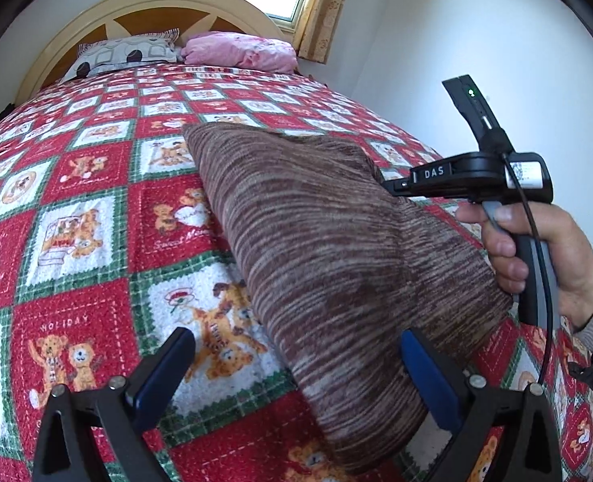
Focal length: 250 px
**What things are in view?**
Bed, patterned bedspread, pillows, brown striped fabric item, hand-held device, curtain, gripper jaws

**Give me the depth of the point at 222,320. I need it in cm.**
12.0

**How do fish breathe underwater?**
Most fish use gills to take in oxygen dissolved in the water.

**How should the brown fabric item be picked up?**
Pinch a fold or edge of the soft fabric and lift it gently, without catching the bedspread beneath.

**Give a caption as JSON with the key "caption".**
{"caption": "A brown striped fabric item on a bed with a teddy bear bedspread"}

